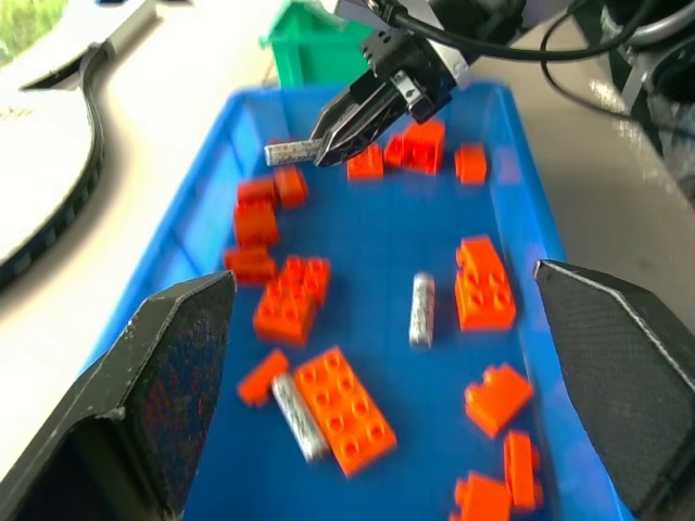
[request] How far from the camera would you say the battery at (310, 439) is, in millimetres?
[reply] 213 millimetres.
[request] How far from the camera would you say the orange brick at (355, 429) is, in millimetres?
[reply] 216 millimetres.
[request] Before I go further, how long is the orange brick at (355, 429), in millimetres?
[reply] 62 millimetres.
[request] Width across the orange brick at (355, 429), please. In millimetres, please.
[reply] 30 millimetres.
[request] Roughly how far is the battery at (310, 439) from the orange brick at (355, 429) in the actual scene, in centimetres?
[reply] 2.3 centimetres.
